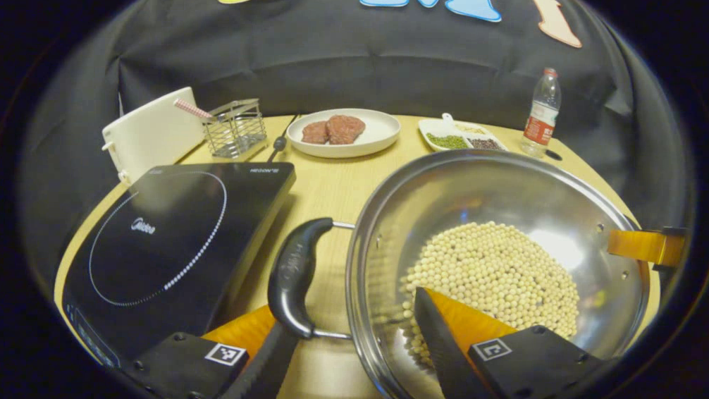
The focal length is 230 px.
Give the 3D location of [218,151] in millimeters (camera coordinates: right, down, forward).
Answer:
(-245, -98, 346)

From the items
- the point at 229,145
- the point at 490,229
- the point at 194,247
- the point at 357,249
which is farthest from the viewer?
the point at 229,145

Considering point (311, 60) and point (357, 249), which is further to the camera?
point (311, 60)

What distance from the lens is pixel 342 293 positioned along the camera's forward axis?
184mm

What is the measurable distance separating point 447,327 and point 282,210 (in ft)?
0.771

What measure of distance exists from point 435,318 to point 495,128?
602mm

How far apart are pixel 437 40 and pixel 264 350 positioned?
66.0 cm

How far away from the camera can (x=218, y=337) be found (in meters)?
0.077

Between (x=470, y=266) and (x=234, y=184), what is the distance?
10.26 inches

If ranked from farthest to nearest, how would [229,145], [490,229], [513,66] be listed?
[513,66]
[229,145]
[490,229]

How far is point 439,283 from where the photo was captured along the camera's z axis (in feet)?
0.561

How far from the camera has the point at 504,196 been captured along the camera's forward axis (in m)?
0.220

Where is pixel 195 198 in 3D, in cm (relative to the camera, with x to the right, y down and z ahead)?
(-17.5, -0.1, 20.4)

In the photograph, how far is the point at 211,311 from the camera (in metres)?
0.108

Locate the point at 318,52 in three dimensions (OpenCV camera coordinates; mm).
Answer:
(-90, -425, 455)

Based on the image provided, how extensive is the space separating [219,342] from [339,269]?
0.466ft

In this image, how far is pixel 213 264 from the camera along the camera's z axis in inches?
5.49

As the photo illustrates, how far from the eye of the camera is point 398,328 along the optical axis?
0.141m

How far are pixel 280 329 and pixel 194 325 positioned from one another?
0.068 metres

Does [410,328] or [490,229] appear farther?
[490,229]

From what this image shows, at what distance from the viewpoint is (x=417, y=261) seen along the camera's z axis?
19.2cm

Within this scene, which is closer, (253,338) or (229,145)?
(253,338)

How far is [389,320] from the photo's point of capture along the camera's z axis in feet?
0.463
